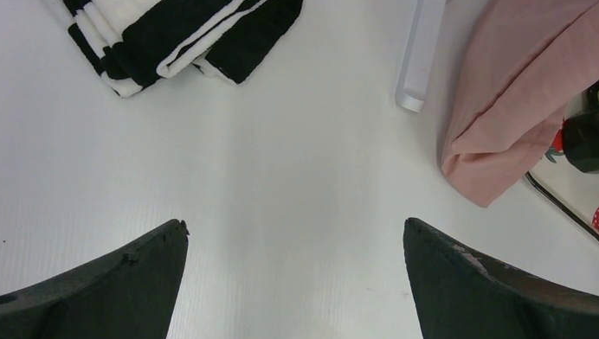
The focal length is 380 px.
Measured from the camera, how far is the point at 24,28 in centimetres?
38.4

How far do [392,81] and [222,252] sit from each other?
0.925ft

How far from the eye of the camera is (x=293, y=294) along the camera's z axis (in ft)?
1.295

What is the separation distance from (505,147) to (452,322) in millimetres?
324

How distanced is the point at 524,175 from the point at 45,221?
21.54 inches

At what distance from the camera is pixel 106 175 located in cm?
37.7

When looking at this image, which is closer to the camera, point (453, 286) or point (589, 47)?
point (453, 286)

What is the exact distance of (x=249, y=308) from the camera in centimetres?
38.4

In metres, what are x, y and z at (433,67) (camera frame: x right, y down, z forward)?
(0.167, -0.127, 0.470)

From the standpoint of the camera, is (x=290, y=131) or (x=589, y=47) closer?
(x=589, y=47)

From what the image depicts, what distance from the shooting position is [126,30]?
0.359m

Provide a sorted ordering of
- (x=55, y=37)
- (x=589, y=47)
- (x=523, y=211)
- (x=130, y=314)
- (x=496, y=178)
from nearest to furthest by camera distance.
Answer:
(x=130, y=314), (x=589, y=47), (x=55, y=37), (x=496, y=178), (x=523, y=211)

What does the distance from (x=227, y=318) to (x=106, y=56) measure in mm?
289

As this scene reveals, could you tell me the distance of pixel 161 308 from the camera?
11.8cm

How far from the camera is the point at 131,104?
0.393 meters

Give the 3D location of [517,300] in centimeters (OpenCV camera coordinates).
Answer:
(4.2, 2.5, 7.1)

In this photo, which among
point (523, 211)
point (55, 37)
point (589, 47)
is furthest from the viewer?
point (523, 211)

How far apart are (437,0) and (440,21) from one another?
0.027 meters

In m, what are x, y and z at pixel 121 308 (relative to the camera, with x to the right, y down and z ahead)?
(-0.045, 0.035, 0.092)

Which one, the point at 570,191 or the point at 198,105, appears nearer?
the point at 198,105

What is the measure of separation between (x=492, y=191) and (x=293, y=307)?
0.875 feet

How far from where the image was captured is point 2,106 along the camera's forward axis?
1.208ft

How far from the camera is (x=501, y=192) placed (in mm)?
439
